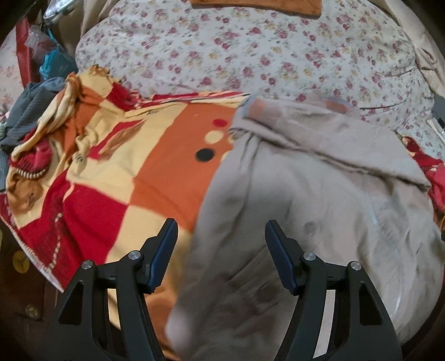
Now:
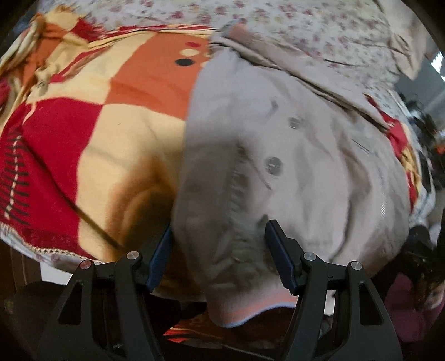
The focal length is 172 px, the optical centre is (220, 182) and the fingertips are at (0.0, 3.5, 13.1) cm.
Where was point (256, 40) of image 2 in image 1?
[277, 118]
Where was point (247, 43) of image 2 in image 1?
[269, 122]
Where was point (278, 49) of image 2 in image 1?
[302, 125]
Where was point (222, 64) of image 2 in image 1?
[237, 164]
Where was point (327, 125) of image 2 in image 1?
[349, 227]
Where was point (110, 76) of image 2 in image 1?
[135, 172]
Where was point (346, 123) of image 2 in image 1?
[377, 207]
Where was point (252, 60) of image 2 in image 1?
[276, 143]
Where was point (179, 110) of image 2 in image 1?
[190, 222]
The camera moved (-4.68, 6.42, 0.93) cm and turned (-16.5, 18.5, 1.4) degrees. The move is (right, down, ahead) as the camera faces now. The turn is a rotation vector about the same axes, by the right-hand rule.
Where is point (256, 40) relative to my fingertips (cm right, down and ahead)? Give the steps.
In image 1: (277, 118)
Lens distortion: too large to triangulate
Depth by eye ≈ 19.1 cm
Right of the camera ≈ 5.5 cm
Down from the camera ≈ -21.6 cm
From the fingertips = (right, down, depth) - fingertips = (5.5, -21.6, 19.1) - (0.0, 3.5, 13.1) = (5.5, -25.1, 6.0) cm
Between the fingers? no
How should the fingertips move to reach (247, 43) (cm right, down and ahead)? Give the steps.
In image 1: (269, 122)
Lens distortion: too large to triangulate
Depth by eye ≈ 19.8 cm
Right of the camera ≈ 4.2 cm
Down from the camera ≈ -21.4 cm
From the fingertips = (right, down, depth) - fingertips = (4.2, -21.4, 19.8) - (0.0, 3.5, 13.1) = (4.2, -24.9, 6.7) cm
Between the fingers? no
